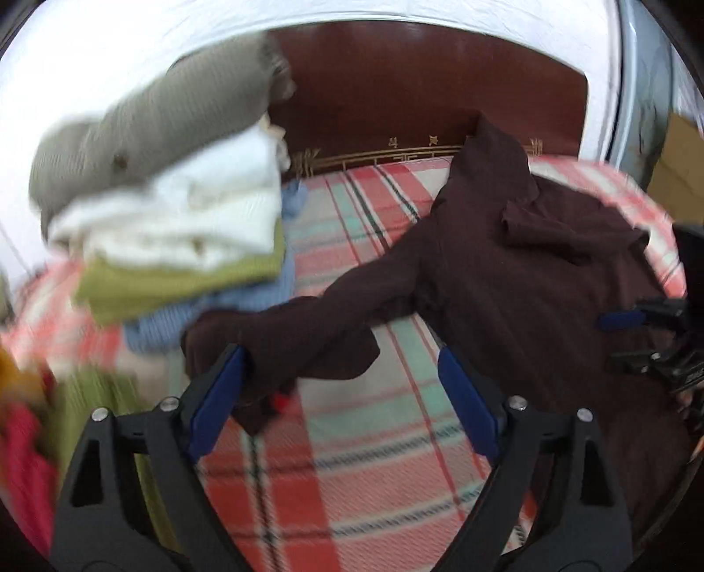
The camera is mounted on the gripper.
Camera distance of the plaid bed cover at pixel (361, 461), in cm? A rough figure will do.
It's roughly 14 cm from the lens.
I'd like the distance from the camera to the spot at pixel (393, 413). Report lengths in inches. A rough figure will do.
Roughly 6 in.
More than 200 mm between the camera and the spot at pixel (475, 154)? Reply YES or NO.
YES.
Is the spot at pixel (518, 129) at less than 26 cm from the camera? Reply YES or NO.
NO.
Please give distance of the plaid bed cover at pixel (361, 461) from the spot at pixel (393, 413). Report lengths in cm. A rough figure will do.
About 4 cm, straight-line.
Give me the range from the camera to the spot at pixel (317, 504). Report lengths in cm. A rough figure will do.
12 cm, roughly.
